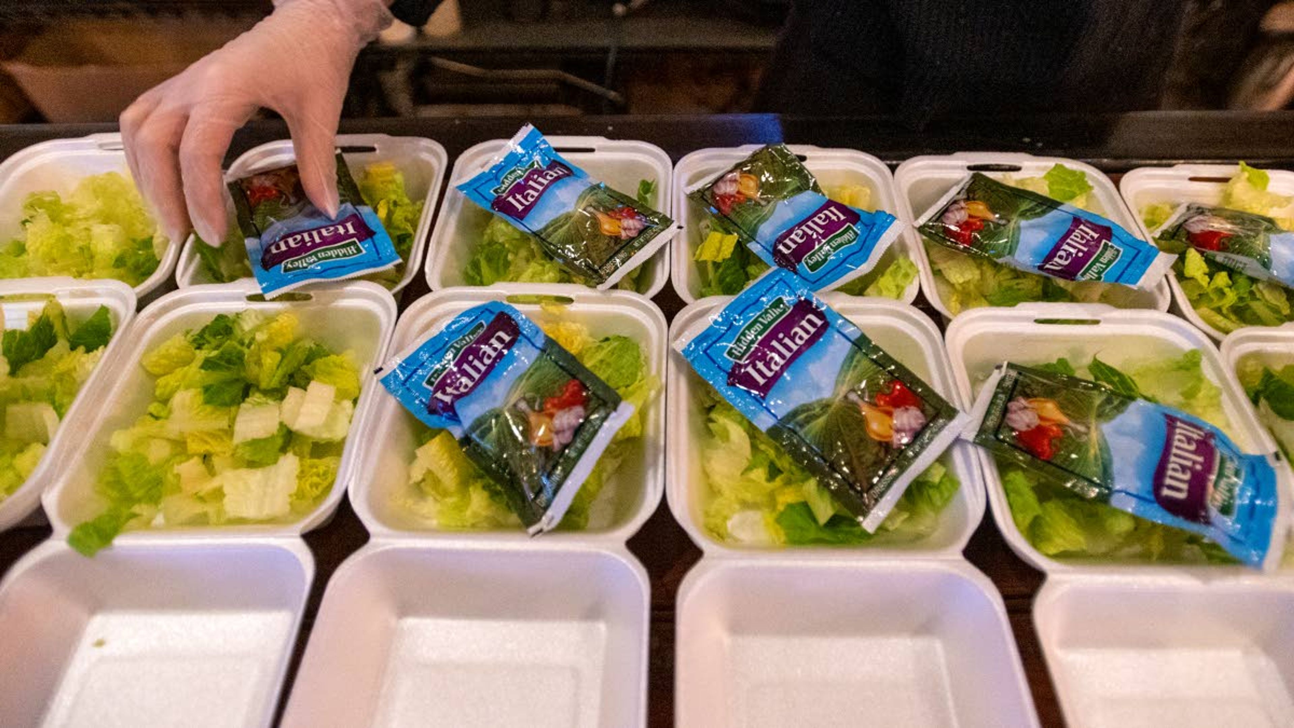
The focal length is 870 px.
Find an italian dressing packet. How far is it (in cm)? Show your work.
Location: (1132, 456)
Edges: (980, 394), (1283, 526)
Size in pixels = √((1283 - 980)² + (526 - 394)²) = 331 px
True size ≈ 14.3 cm
Distance = focal length · true size / size in pixels = 870 · 14.3 / 331 = 37.6 cm
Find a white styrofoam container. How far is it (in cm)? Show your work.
Location: (489, 583)
Edges: (412, 723), (637, 296)
Size in pixels = √((637 - 412)² + (723 - 296)²) = 483 px
True size ≈ 21.2 cm
Distance = focal length · true size / size in pixels = 870 · 21.2 / 483 = 38.2 cm
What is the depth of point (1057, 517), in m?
0.381
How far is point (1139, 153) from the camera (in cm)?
52.6
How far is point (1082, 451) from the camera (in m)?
0.381
